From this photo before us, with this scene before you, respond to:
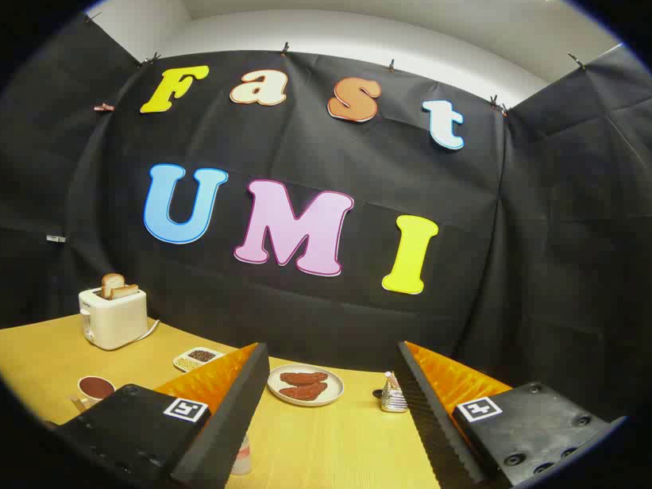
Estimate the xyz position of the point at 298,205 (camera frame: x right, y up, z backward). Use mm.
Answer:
(-89, 144, -838)

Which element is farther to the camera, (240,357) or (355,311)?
(355,311)

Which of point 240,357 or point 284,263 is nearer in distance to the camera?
point 240,357

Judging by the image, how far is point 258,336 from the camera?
813mm

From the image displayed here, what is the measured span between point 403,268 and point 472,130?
2.439 ft

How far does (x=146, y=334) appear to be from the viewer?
0.654 meters

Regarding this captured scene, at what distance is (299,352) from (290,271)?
32.4cm

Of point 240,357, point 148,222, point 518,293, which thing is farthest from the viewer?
point 148,222

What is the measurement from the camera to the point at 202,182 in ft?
2.734

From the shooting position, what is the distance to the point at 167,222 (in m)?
0.824

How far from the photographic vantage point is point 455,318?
83.6cm

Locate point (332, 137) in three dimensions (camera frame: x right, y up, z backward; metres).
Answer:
(0.019, 0.437, -0.859)

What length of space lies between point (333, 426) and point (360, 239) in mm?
634

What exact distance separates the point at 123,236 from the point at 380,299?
3.376ft

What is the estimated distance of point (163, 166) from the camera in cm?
83.3

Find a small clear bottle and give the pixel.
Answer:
(242,457)

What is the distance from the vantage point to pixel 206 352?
2.234ft

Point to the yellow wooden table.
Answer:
[306, 454]

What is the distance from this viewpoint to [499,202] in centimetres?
86.7
